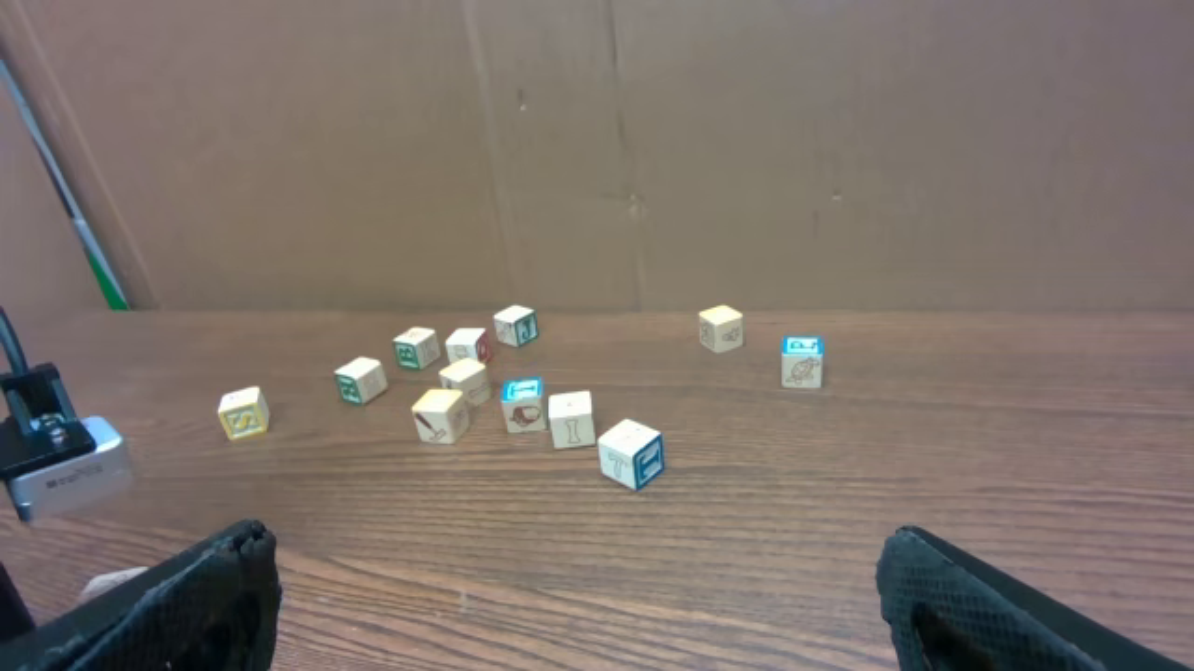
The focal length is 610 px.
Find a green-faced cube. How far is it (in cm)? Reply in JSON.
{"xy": [362, 383], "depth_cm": 53.6}
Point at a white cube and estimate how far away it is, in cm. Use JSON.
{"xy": [569, 407], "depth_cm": 43.8}
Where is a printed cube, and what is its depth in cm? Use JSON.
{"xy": [631, 440], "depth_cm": 39.0}
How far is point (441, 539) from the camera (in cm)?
37.2
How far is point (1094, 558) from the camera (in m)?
0.30
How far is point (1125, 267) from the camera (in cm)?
51.1
